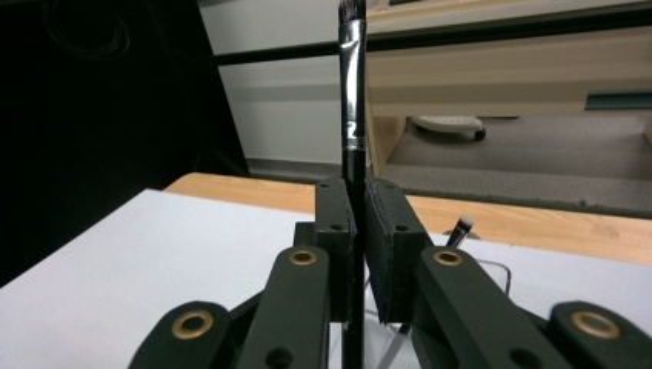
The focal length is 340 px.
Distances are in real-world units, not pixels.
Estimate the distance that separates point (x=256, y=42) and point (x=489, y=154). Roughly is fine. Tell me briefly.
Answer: Around 125 cm.
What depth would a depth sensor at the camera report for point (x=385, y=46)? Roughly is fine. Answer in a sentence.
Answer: It's about 104 cm away.
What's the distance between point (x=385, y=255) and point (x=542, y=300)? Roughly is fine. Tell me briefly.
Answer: Looks like 29 cm.
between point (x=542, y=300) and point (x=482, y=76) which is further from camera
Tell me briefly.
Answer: point (x=482, y=76)
